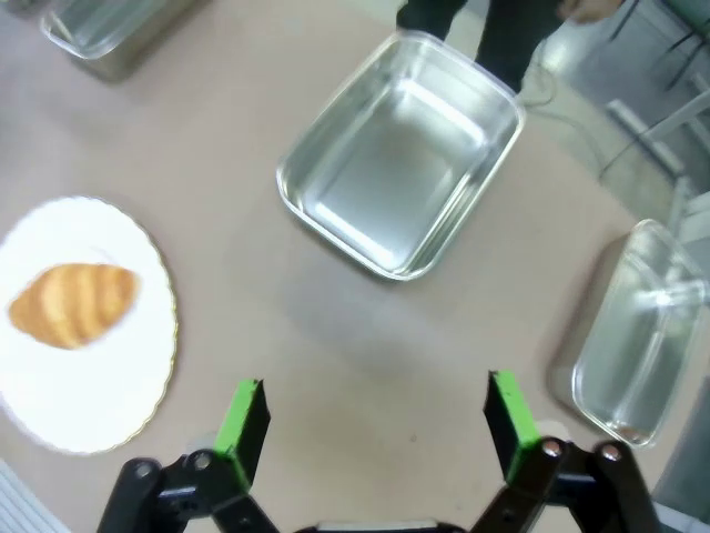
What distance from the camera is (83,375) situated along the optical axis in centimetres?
28.0

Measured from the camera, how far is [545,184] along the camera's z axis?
13.44 inches

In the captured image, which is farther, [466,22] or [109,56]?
[466,22]

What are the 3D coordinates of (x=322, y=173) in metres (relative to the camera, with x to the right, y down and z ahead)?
(-0.027, -0.084, 0.323)

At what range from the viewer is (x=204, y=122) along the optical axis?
1.057 feet

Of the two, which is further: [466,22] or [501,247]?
[466,22]

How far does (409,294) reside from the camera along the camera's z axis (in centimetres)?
31.7

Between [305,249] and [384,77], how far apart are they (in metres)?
0.162

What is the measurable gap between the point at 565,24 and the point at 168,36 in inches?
74.23

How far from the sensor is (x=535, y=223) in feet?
1.099

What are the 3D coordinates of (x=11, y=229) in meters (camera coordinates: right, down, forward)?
(-0.343, -0.046, 0.293)

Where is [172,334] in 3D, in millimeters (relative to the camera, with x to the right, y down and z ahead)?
(-140, 45, 284)

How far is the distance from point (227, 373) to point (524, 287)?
25.6 cm

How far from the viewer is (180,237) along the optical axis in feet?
1.011

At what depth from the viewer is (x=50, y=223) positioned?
0.287 meters

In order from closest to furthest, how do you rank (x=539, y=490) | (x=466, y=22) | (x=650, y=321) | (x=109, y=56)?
(x=539, y=490) → (x=109, y=56) → (x=650, y=321) → (x=466, y=22)

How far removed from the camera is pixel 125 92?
32.0cm

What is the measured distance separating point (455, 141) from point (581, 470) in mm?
305

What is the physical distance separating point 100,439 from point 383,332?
0.255 metres

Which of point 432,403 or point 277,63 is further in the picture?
point 277,63

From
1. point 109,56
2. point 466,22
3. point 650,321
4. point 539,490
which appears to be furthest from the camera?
point 466,22

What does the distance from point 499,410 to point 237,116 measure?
315 mm

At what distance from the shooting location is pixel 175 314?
0.300 m
